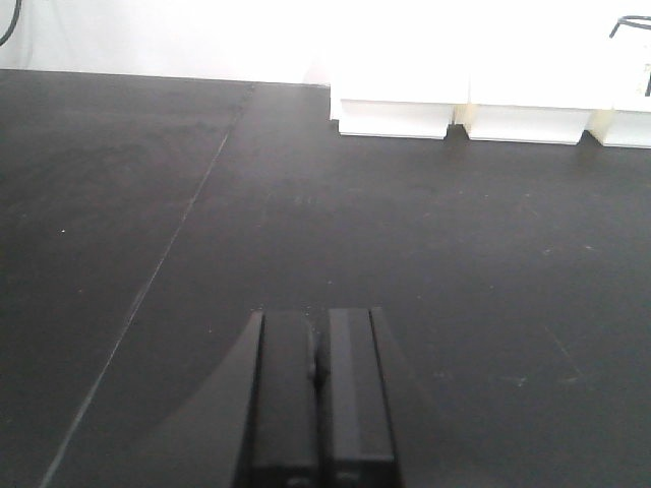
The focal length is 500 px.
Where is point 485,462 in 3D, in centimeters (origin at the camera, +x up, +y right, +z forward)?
(-11.7, 8.2, 24.7)

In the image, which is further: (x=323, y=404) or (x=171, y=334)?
(x=171, y=334)

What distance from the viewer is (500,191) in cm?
50.1

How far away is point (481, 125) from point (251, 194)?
0.973 feet

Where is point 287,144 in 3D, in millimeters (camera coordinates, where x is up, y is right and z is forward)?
(89, -34, 581)

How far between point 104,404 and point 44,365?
5.1 cm

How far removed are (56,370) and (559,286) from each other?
34.4 centimetres

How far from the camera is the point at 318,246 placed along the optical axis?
0.41 metres

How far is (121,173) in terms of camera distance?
1.665 feet

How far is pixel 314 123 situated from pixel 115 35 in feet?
1.22

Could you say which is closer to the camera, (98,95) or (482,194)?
(482,194)

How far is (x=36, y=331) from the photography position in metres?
0.32

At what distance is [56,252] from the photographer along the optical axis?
391mm

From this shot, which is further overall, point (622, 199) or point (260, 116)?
point (260, 116)

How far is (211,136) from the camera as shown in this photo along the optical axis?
1.958 ft

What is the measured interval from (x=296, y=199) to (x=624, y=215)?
0.30 meters

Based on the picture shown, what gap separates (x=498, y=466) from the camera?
9.91 inches

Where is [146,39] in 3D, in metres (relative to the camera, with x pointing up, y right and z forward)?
(0.281, -0.261, 0.778)

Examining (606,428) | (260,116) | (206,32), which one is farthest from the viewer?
(206,32)

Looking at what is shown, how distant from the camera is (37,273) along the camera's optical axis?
368 millimetres

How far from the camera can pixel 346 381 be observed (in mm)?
88

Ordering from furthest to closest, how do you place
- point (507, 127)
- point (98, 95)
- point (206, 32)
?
point (206, 32)
point (98, 95)
point (507, 127)

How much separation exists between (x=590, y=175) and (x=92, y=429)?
0.52m
